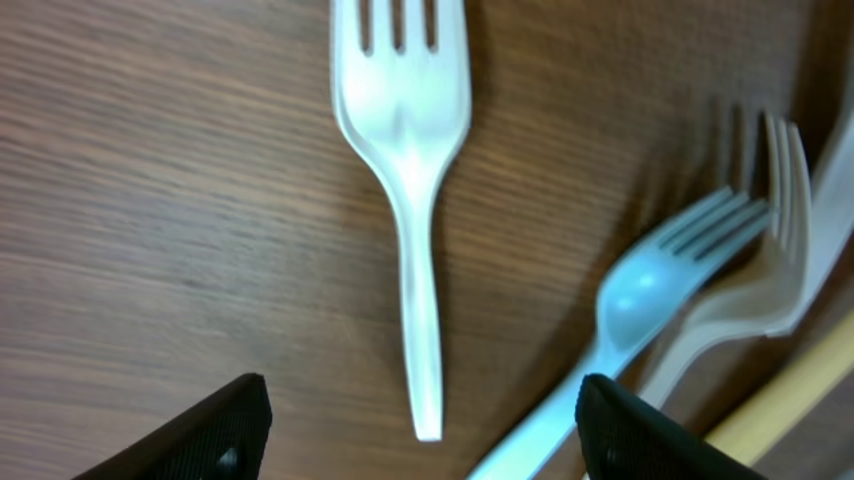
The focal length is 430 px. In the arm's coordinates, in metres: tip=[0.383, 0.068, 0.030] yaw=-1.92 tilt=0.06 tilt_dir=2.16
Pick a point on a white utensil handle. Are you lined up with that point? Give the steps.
White utensil handle: at (521, 455)
Where the gripper would land: (429, 293)
Gap right in the picture ~ 0.036 m
Gap up in the picture ~ -0.074 m
Picture right, in the arm's axes = (cos(yaw), sin(yaw)) = (cos(-1.92), sin(-1.92)) = (-0.342, -0.940)
Picture up, in the arm's axes = (-sin(yaw), cos(yaw)) = (0.940, -0.342)
Move = gap right * picture right + gap up * picture up = 0.036 * (-0.342, -0.940) + (-0.074) * (0.940, -0.342) = (-0.082, -0.009) m
Goal = tip + move = (0.383, 0.068) + (-0.082, -0.009) = (0.301, 0.059) m
Length of the move = sqrt((-0.082)**2 + (-0.009)**2) = 0.082 m
Lined up (within 0.02 m)? 0.082 >= 0.02, so no
